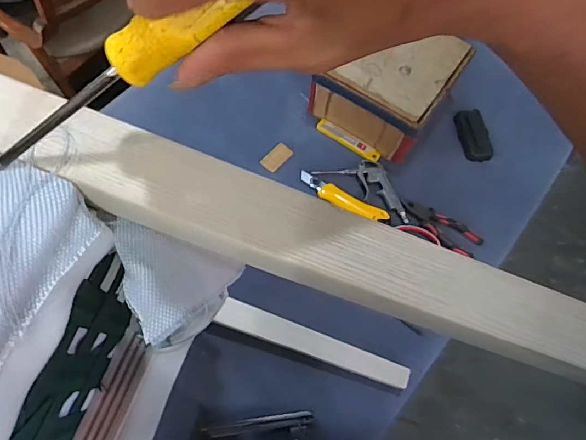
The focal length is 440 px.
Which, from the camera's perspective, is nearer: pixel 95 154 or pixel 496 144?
pixel 95 154

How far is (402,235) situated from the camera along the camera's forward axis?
0.239m

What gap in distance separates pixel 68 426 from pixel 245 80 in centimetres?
67.0

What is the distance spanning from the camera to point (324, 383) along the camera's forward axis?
0.717m

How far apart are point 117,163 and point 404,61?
0.704m

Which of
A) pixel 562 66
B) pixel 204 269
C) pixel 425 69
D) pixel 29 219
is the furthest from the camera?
pixel 425 69

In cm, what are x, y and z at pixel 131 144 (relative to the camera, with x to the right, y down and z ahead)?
(-8.6, -4.0, 22.8)

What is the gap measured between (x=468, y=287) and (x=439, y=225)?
0.613 meters

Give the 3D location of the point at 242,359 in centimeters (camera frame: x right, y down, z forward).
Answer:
(-8.1, 22.3, 70.3)

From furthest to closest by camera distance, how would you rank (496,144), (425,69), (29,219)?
(496,144)
(425,69)
(29,219)

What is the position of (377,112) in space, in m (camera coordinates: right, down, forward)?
(0.147, -0.187, 0.784)

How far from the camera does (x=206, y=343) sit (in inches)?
27.41

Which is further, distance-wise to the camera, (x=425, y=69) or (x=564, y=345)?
(x=425, y=69)

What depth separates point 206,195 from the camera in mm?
225

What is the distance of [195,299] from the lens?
0.274 meters

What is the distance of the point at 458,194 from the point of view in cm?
94.3

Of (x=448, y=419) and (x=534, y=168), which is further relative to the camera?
(x=448, y=419)

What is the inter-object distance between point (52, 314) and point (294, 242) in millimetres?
135

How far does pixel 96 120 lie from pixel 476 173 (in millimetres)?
806

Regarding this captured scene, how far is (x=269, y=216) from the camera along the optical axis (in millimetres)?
228

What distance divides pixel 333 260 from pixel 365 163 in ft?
2.134

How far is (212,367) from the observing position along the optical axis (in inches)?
26.97

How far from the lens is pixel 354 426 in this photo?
0.695m
